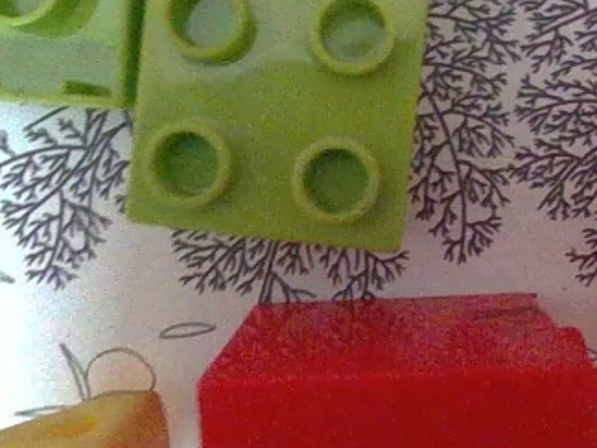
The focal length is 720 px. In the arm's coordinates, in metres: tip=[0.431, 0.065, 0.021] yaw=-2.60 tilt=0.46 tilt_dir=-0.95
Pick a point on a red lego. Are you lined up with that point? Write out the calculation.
Red lego: pixel (424, 445)
Where the gripper would land: (375, 424)
Gap right in the picture ≈ 0.005 m
Gap up in the picture ≈ 0.007 m, ignoring height (the point only appears below the landing spot because of the viewpoint)
Picture right, in the arm's axes = (cos(yaw), sin(yaw)) = (cos(-2.60), sin(-2.60)) = (-0.857, -0.516)
Picture up, in the arm's axes = (-sin(yaw), cos(yaw)) = (0.516, -0.857)
Move = gap right · picture right + gap up · picture up = 0.005 · (-0.857, -0.516) + 0.007 · (0.516, -0.857) = (-0.001, -0.009) m
New position = tip + move = (0.431, 0.065) + (-0.001, -0.009) = (0.430, 0.056) m
Length of the move = √((-0.001)² + (-0.009)²) = 0.009 m
Lined up (within 0.02 m)? 0.009 < 0.02, so yes
